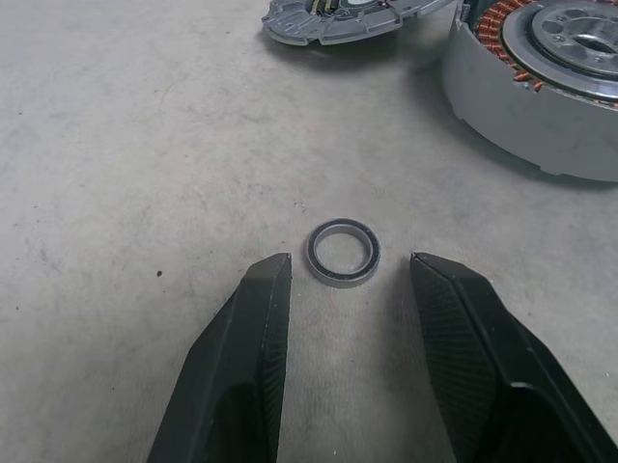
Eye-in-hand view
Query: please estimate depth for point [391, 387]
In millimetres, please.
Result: 88
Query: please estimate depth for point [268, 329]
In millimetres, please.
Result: 82
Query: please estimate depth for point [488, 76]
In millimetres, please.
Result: 113
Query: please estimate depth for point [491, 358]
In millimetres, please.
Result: 68
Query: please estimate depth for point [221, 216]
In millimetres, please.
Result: 116
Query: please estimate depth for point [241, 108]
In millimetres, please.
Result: 144
